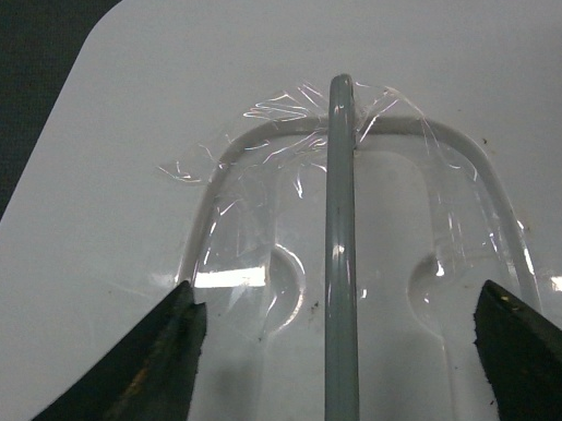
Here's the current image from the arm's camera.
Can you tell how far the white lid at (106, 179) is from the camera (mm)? 153 millimeters
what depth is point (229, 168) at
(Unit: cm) 15.3 centimeters
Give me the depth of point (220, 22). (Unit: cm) 19.4 centimeters
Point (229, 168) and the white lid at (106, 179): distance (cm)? 4.2 centimeters
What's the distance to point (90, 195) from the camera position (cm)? 15.1 centimeters
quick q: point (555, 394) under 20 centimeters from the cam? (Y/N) Y
